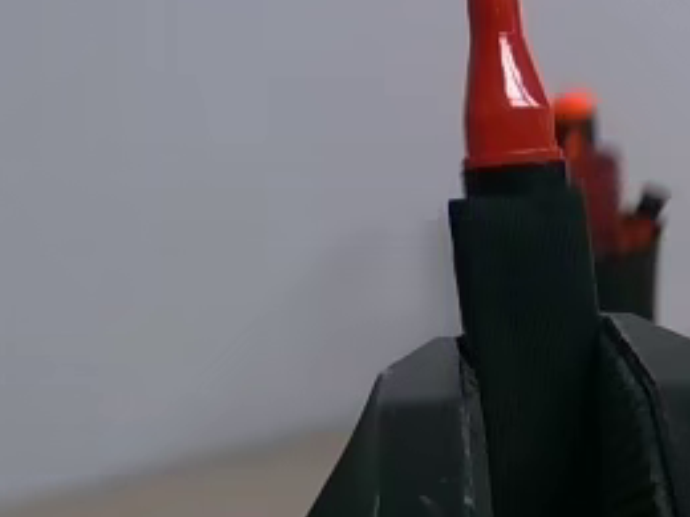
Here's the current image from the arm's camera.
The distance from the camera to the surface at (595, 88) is 59 cm.
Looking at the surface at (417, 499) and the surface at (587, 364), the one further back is the surface at (587, 364).
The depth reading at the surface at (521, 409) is 9 cm.
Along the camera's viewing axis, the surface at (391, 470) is 7 cm out.
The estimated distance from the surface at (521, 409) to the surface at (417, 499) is 2 cm.
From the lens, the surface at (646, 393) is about 8 cm away.
